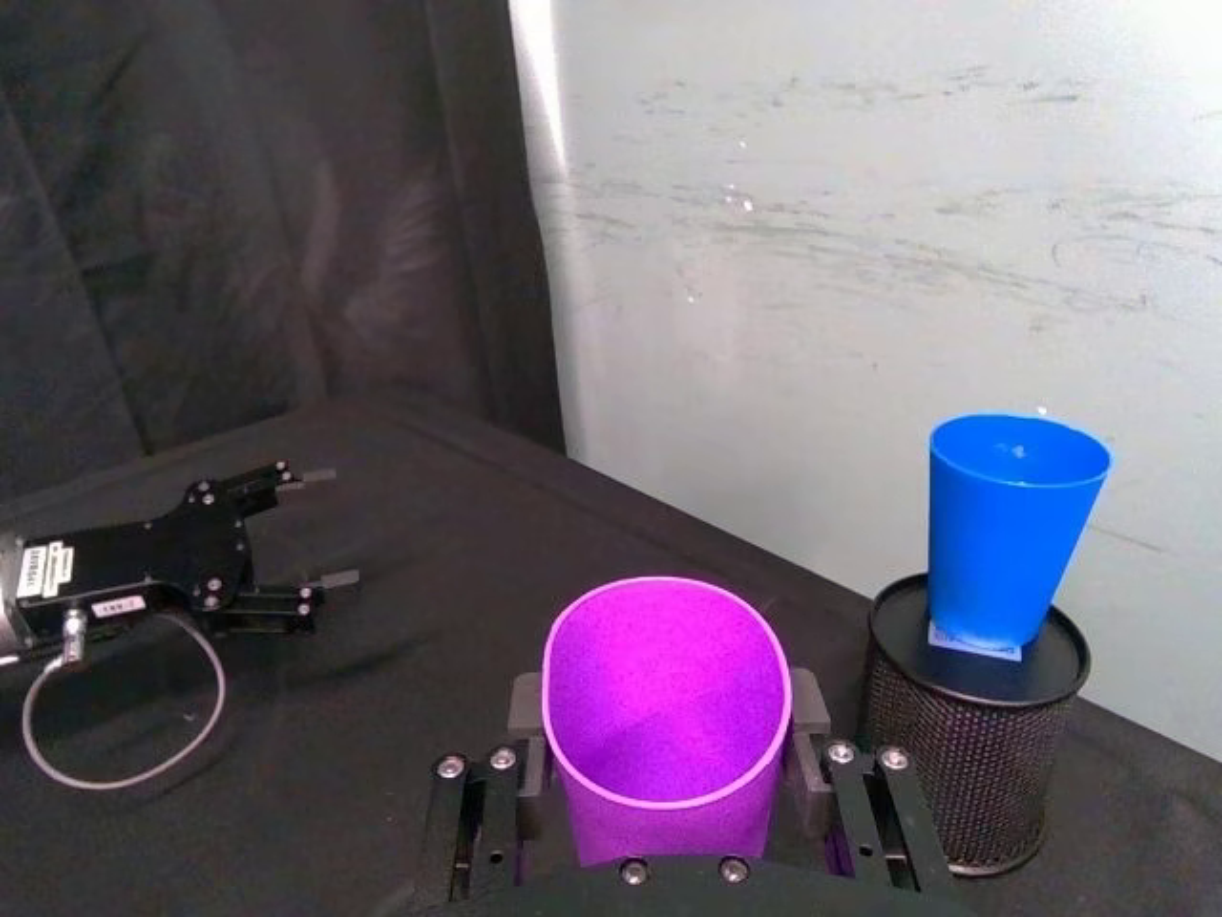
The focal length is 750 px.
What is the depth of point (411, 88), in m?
0.80
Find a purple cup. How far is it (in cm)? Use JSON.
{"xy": [669, 696], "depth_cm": 17.2}
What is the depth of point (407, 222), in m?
0.85
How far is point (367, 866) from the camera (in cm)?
34.0
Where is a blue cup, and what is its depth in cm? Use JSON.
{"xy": [1003, 457], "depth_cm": 31.6}
